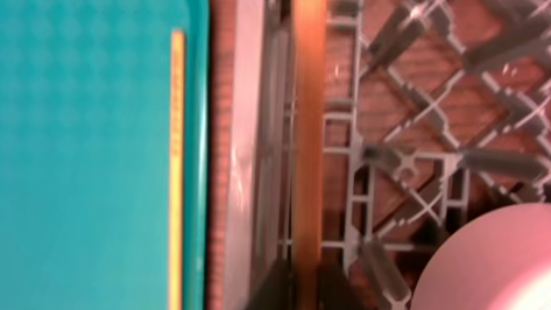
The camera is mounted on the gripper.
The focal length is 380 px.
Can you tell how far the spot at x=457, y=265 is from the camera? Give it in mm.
159 millimeters from the camera.
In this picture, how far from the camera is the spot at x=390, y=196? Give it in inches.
It's roughly 8.4 inches from the lens.
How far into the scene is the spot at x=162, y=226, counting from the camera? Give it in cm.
The camera is 23.3 centimeters from the spot at x=162, y=226.
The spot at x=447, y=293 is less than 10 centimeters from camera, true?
No
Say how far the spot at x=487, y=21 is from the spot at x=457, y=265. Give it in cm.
About 13.3 centimeters.
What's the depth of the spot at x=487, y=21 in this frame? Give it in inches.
7.8 inches, roughly.
